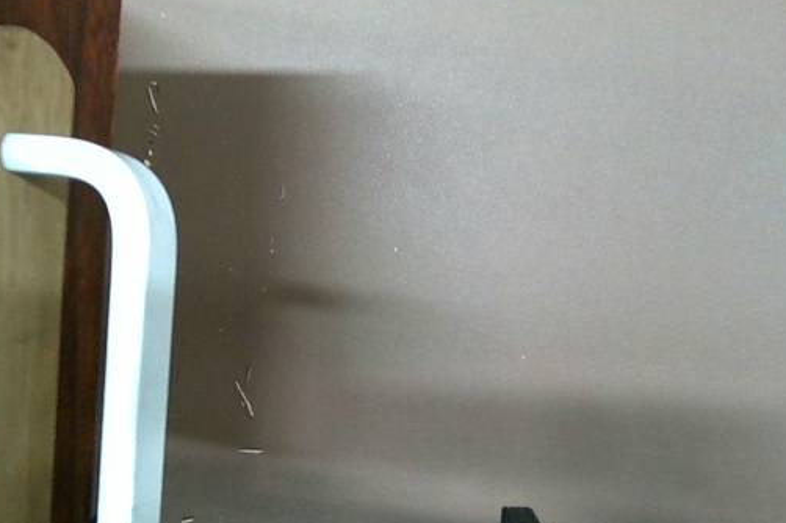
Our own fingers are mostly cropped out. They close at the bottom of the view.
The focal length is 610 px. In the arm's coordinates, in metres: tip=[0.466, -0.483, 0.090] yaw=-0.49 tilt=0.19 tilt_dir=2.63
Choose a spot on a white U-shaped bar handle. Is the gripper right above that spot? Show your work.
White U-shaped bar handle: at (143, 221)
Going straight down, the gripper lands at: (382, 414)
Gap right in the picture ≈ -0.017 m
Gap up in the picture ≈ 0.079 m
Picture right, in the arm's axes = (cos(yaw), sin(yaw)) = (cos(-0.49), sin(-0.49)) = (0.882, -0.471)
Picture up, in the arm's axes = (-sin(yaw), cos(yaw)) = (0.471, 0.882)
Move = gap right × picture right + gap up × picture up = -0.017 × (0.882, -0.471) + 0.079 × (0.471, 0.882) = (0.022, 0.078) m
Target = tip + move = (0.466, -0.483) + (0.022, 0.078) = (0.488, -0.405) m
Length of the move = √(0.022² + 0.078²) = 0.081 m
Lined up (within 0.02 m)? 0.081 ≥ 0.02, so no
